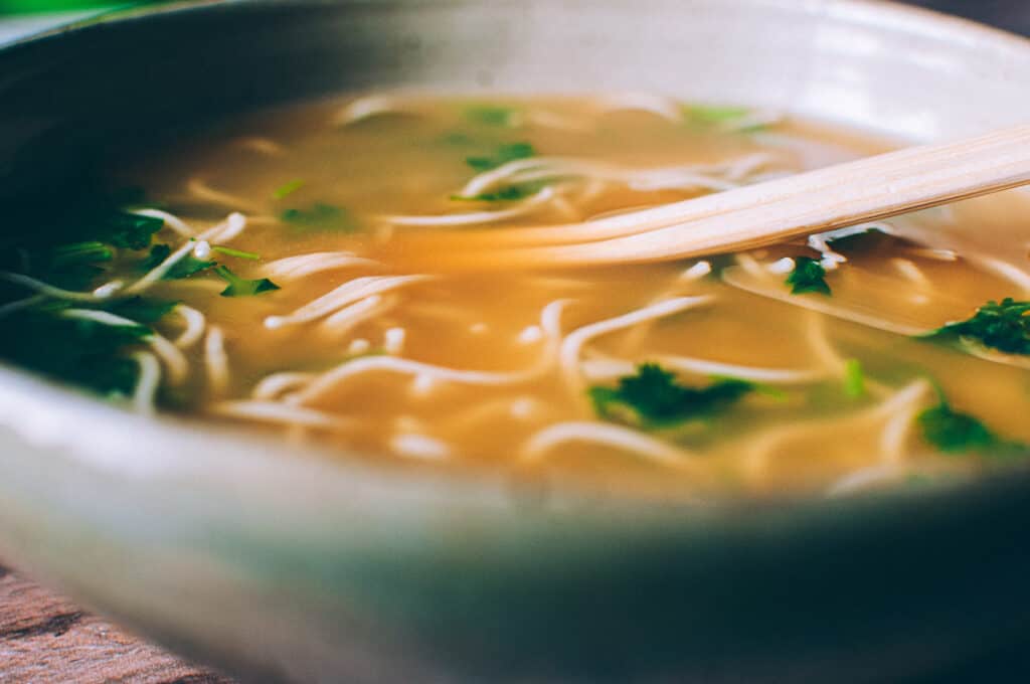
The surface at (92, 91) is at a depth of 27.2 cm.
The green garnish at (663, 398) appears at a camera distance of 21.2 cm.
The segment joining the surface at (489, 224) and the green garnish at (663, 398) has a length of 7.0 cm.
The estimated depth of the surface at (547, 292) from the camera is 24.6 cm.
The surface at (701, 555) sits 14.5 cm from the camera.
